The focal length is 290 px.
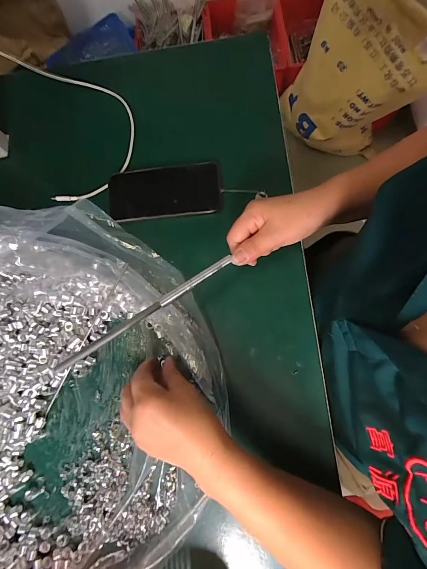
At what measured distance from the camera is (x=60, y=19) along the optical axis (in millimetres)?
1076

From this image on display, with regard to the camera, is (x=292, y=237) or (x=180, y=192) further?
(x=180, y=192)

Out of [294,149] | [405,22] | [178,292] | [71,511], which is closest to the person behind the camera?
[178,292]

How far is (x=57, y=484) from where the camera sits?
1.195 ft

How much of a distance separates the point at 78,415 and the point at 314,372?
1.007 feet

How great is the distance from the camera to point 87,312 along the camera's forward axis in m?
0.391

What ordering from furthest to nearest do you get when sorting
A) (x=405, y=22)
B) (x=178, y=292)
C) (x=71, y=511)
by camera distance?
1. (x=405, y=22)
2. (x=71, y=511)
3. (x=178, y=292)

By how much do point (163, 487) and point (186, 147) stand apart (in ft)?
1.577

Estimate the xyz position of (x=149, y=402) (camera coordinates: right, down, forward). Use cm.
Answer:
(-6.2, 11.4, 28.5)

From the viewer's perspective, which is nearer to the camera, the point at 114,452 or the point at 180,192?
the point at 114,452

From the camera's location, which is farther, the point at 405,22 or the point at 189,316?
the point at 405,22

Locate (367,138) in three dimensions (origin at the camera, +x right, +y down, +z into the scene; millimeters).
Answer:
(607, -574, 1140)

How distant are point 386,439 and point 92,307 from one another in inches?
13.64

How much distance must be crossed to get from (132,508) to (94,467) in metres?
0.067

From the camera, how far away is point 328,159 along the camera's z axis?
1203mm

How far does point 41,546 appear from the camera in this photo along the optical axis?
0.347 m

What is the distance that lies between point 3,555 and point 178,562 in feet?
0.664

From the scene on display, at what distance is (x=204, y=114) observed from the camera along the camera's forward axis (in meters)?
0.435

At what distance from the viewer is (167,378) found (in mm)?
327

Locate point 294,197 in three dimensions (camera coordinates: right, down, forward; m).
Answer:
(0.090, -0.096, 0.322)

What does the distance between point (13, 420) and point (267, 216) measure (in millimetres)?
398

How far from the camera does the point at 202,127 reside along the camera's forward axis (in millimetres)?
448

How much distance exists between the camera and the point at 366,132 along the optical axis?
1.107 meters
